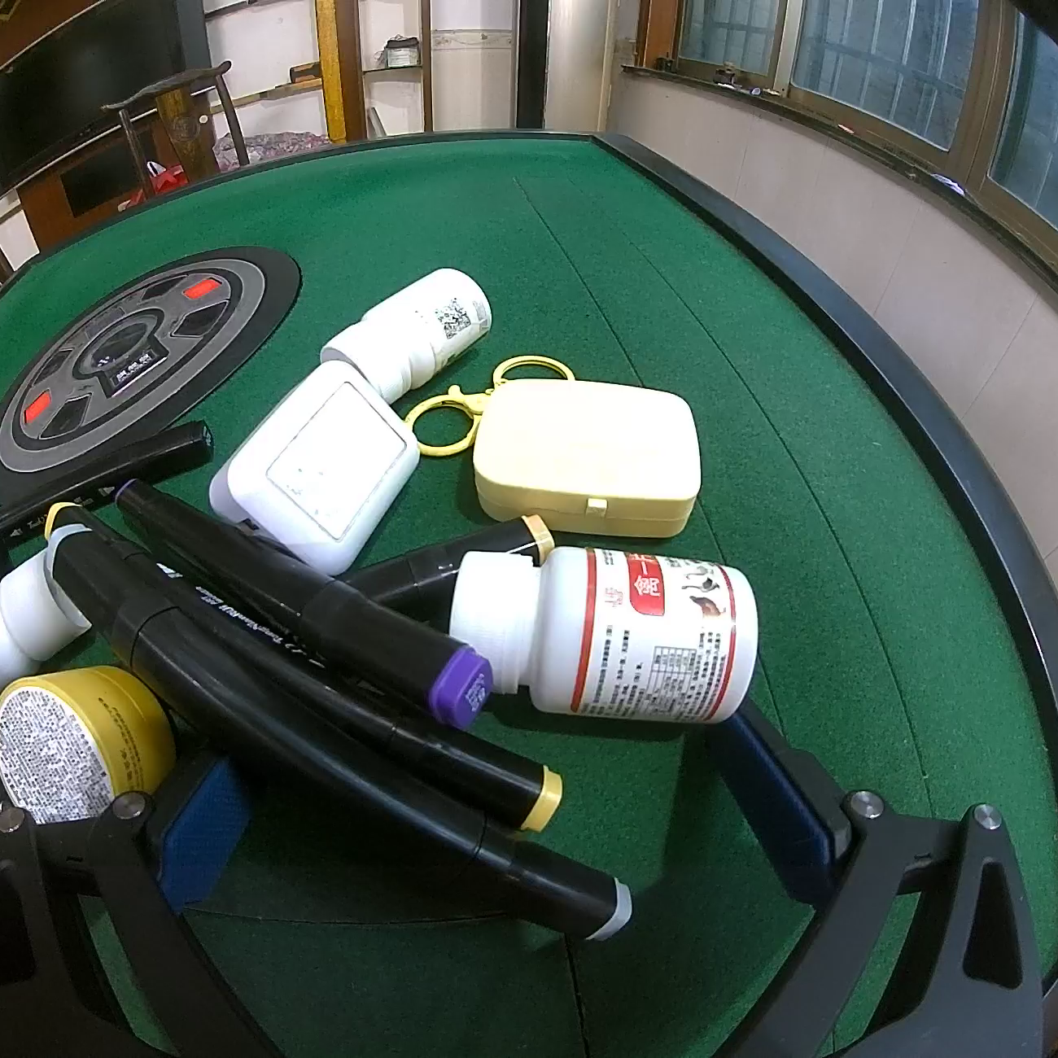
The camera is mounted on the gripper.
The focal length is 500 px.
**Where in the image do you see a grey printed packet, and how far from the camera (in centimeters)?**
No grey printed packet in view

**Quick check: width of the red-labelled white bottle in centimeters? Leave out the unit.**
3.3

